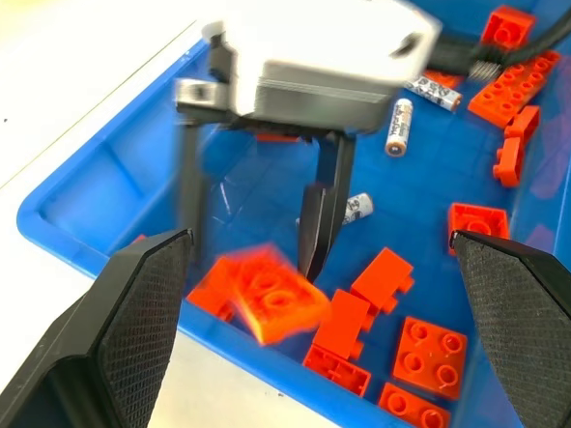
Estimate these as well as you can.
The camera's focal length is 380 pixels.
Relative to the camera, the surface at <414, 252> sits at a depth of 21.3 centimeters.
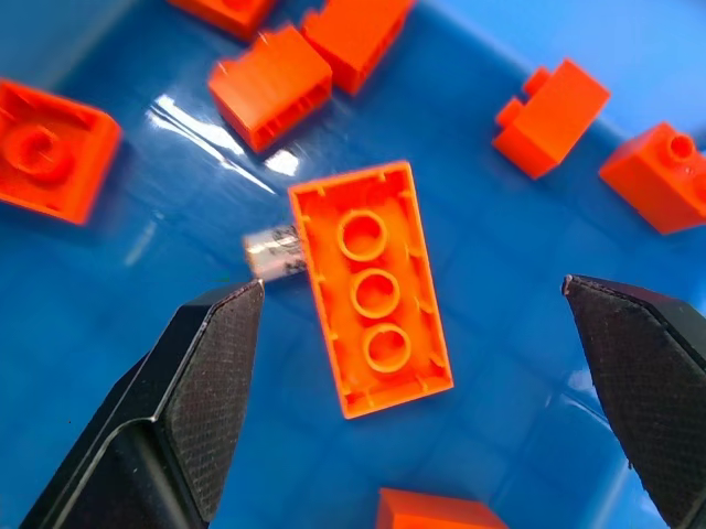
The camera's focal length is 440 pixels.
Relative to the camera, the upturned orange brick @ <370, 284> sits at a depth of 12.4 centimeters.
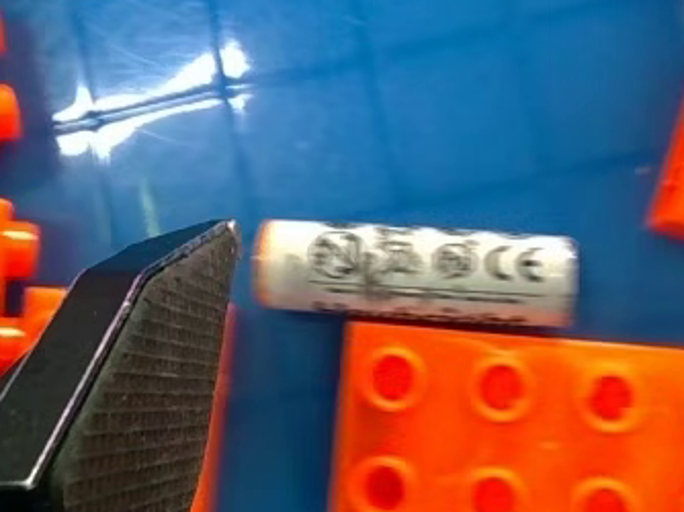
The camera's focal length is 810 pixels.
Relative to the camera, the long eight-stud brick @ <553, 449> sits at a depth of 11.2 centimeters.
